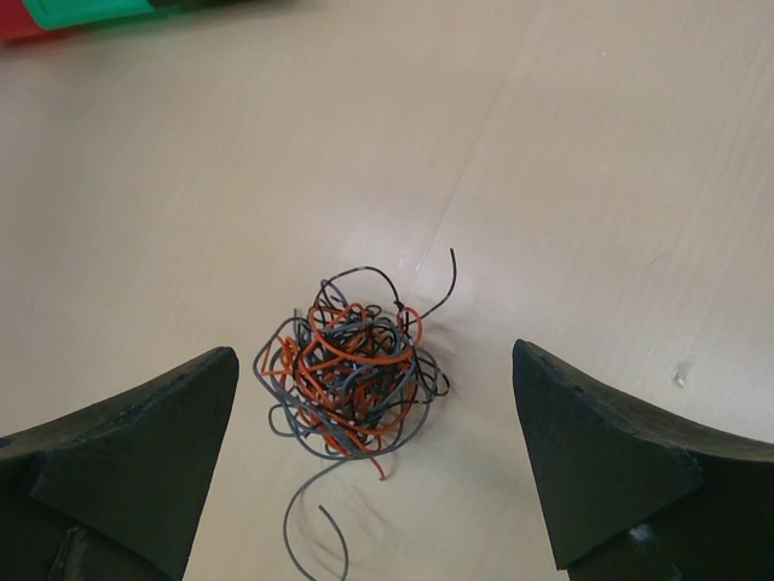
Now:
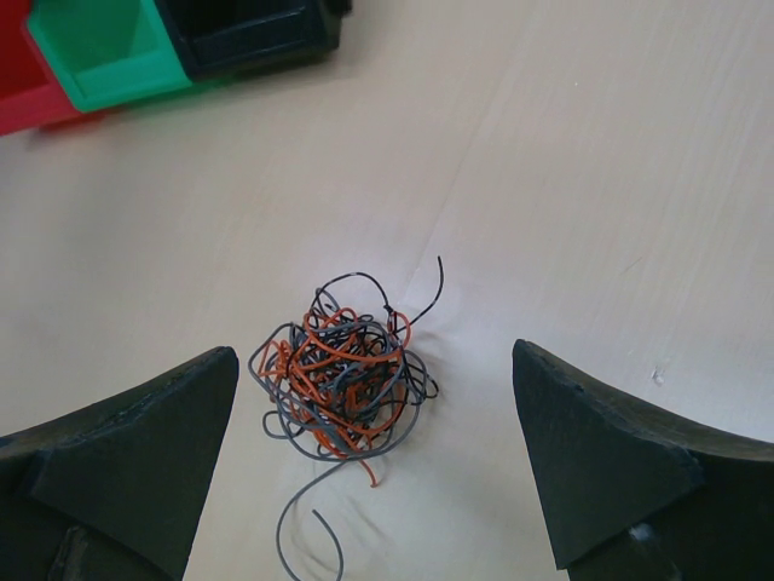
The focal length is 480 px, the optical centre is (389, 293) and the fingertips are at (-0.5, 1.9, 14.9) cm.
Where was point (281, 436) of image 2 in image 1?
[287, 434]
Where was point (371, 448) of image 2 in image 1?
[381, 446]
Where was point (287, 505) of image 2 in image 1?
[294, 495]
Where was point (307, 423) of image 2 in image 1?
[315, 427]
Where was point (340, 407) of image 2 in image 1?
[348, 404]
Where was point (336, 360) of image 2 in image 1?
[345, 360]
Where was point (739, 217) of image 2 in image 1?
out of view
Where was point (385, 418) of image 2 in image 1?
[395, 413]
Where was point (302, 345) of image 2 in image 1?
[309, 345]
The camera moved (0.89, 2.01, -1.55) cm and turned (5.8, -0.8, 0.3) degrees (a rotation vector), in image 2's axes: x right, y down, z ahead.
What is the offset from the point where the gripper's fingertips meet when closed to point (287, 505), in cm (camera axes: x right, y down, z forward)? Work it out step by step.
In image 1: (294, 495)
Lens distortion: small
Without the rotation = (294, 495) rotated by (-5.8, 0.8, -0.3) degrees = (298, 555)
Parallax in y = 555 - 505 = 50 px
Pixels from centre = 555 - 293 = 262 px
Depth = (focal length · move down - pixels from centre · move ahead) / parallax = (480 · 2.01 - 262 · (-1.55)) / 50 = (964.8 - (-406.1)) / 50 = 1370.9 / 50 = 27.4 cm
Right of the camera = (x - centre x) · depth / focal length = (287 - 389) · 27.4 / 480 = -5.8 cm
Down from the camera = (y - centre y) · depth / focal length = (505 - 293) · 27.4 / 480 = 12.1 cm
Offset = (right, down, depth) - fingertips = (-5.8, 12.1, 27.4) - (-0.5, 1.9, 14.9) = (-5.3, 10.2, 12.5) cm
Between the fingers? no
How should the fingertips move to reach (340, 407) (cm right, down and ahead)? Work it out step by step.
In image 1: (348, 404)
Lens distortion: small
Without the rotation = (348, 404) rotated by (-5.8, 0.8, -0.3) degrees = (354, 457)
Parallax in y = 457 - 407 = 50 px
Pixels from centre = 457 - 293 = 164 px
Depth = (focal length · move down - pixels from centre · move ahead) / parallax = (480 · 2.01 - 164 · (-1.55)) / 50 = (964.8 - (-254.2)) / 50 = 1219 / 50 = 24.4 cm
Right of the camera = (x - centre x) · depth / focal length = (340 - 389) · 24.4 / 480 = -2.5 cm
Down from the camera = (y - centre y) · depth / focal length = (407 - 293) · 24.4 / 480 = 5.8 cm
Offset = (right, down, depth) - fingertips = (-2.5, 5.8, 24.4) - (-0.5, 1.9, 14.9) = (-2.0, 3.9, 9.5) cm
Between the fingers? no
